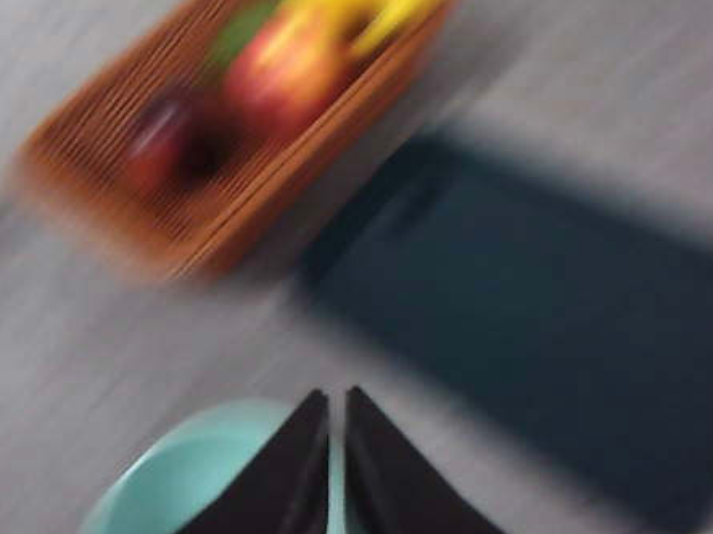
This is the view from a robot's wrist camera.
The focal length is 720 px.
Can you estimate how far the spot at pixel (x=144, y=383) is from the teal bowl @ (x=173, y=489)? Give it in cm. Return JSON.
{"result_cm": 9}
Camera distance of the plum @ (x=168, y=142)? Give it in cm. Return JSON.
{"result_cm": 47}
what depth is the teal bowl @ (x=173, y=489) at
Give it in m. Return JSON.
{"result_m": 0.36}
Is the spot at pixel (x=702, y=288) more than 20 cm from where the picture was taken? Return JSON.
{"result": true}
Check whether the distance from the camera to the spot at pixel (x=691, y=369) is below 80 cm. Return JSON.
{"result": true}
